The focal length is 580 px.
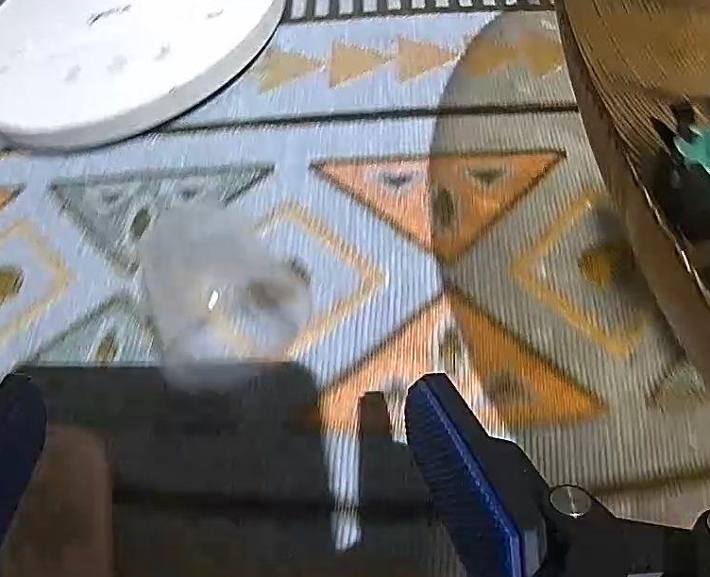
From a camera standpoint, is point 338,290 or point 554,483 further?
point 338,290

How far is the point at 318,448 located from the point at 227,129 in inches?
4.63

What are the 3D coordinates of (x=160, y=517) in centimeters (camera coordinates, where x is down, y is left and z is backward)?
(6.1, 4.8, -13.8)

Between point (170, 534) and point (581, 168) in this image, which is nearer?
point (170, 534)

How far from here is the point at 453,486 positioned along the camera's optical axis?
0.313ft

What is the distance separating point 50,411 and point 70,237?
6.3 centimetres

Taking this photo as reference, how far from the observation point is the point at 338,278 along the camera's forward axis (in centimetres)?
16.9

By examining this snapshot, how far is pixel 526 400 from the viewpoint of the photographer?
0.15 m

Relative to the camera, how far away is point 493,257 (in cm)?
16.9

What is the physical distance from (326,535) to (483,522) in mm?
64

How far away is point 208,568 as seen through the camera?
132 millimetres

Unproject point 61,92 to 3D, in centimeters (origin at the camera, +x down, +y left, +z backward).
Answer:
(-7.6, 11.2, -19.5)

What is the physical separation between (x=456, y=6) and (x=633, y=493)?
0.639 ft

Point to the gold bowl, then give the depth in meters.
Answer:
(667, 13), 0.184 meters

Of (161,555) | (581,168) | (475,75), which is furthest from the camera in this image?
(475,75)

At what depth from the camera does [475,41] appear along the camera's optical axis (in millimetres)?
213

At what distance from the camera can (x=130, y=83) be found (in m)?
0.19

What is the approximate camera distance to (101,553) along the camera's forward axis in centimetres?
13.1
